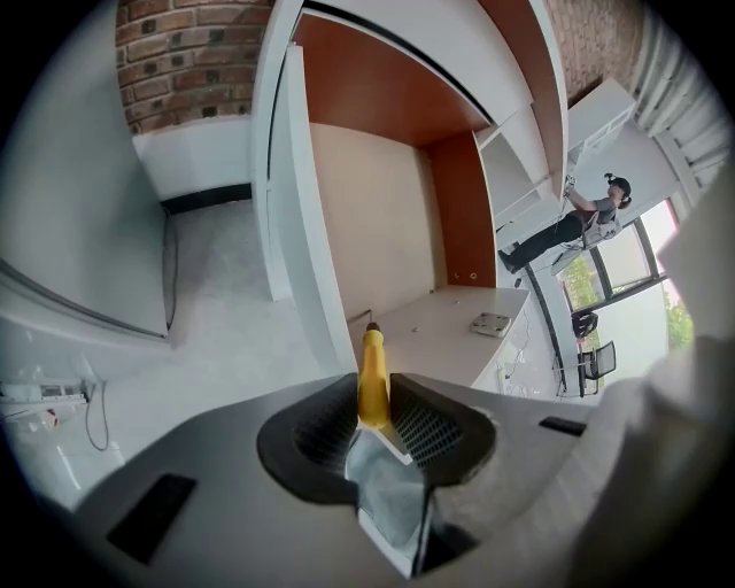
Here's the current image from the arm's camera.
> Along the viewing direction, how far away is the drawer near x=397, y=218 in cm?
25.2 centimetres
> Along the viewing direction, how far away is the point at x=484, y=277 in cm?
27.3 centimetres
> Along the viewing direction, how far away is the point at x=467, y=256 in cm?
28.9 centimetres
